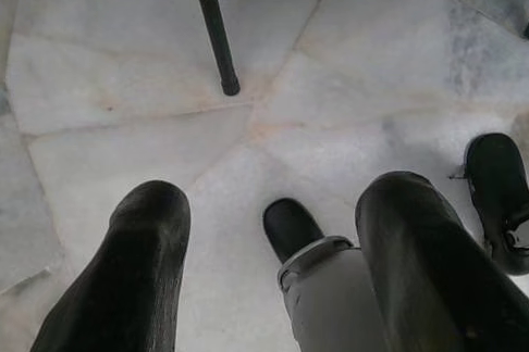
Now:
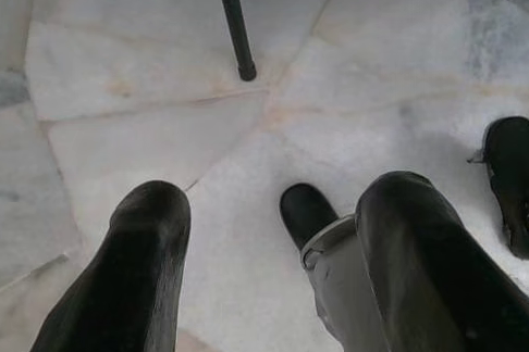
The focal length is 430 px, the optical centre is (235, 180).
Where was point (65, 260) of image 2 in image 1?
[48, 275]
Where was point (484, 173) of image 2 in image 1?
[466, 189]
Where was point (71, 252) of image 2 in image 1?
[53, 267]
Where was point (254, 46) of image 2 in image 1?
[237, 60]
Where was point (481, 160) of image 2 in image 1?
[462, 176]
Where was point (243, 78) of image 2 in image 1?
[226, 93]
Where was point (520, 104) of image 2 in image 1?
[501, 121]
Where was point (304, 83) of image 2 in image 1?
[287, 98]
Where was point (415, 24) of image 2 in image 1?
[397, 40]
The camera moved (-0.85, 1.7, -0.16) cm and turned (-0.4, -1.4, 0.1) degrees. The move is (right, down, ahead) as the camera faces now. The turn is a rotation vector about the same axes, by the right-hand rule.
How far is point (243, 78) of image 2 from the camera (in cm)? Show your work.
Match in image 1: (226, 93)
Lens distortion: small
With the camera's turn undone = (226, 93) rotated by (0.4, 1.4, -0.1) degrees = (236, 90)
Disparity in y = 90 − 78 = 12 px
Pixels from centre = 90 − 180 = -90 px
Depth = (focal length × move down − pixels from centre × move ahead) / disparity = (430 × 1.7 − (-90) × (-0.16)) / 12 = (731 − 14.4) / 12 = 716.6 / 12 = 59.7 cm
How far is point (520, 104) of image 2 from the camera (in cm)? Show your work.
Match in image 1: (501, 121)
Lens distortion: too large to triangulate
Depth by eye ≈ 57.1 cm
